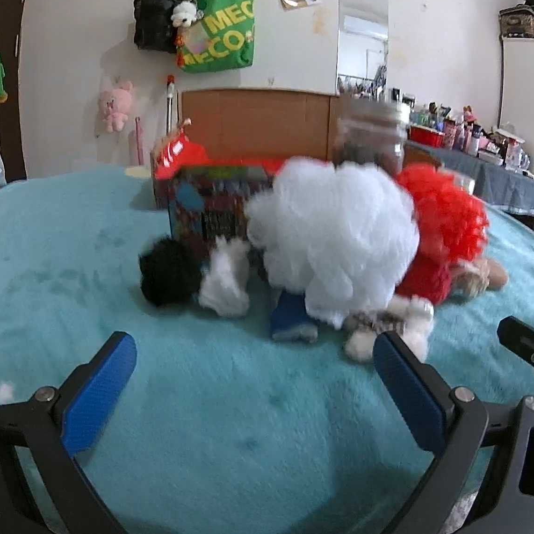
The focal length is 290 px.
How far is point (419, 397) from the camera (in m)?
0.068
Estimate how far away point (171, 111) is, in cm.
123.1
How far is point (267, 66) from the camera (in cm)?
118.1
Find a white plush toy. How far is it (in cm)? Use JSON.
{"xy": [223, 293], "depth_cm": 15.3}
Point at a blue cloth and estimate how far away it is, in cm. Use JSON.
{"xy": [231, 430], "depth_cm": 10.0}
